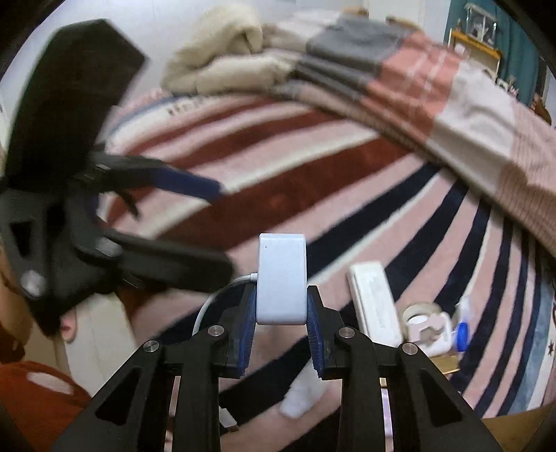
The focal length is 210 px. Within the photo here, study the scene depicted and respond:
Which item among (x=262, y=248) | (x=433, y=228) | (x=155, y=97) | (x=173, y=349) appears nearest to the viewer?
(x=173, y=349)

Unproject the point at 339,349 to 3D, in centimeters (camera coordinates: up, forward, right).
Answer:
(-4.2, 7.0, 2.3)

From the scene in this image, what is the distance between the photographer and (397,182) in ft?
0.900

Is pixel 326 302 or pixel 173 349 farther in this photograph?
pixel 326 302

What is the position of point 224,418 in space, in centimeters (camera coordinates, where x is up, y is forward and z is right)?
(-13.6, 11.5, -3.9)

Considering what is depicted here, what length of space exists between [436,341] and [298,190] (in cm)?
22.1

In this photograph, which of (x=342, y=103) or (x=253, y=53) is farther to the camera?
(x=253, y=53)

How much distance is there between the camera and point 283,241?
11.6 centimetres

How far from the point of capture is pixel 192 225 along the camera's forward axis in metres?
0.218

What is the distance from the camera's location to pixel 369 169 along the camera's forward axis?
28.7 cm

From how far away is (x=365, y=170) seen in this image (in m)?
0.285

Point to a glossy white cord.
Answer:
[202,313]

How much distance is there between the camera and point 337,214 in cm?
23.1

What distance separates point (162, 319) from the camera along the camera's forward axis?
0.160 meters

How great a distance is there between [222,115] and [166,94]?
0.399 m

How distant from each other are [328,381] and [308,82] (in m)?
0.554

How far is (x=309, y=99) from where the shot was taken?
412 millimetres

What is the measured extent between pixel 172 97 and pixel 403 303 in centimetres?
76.9
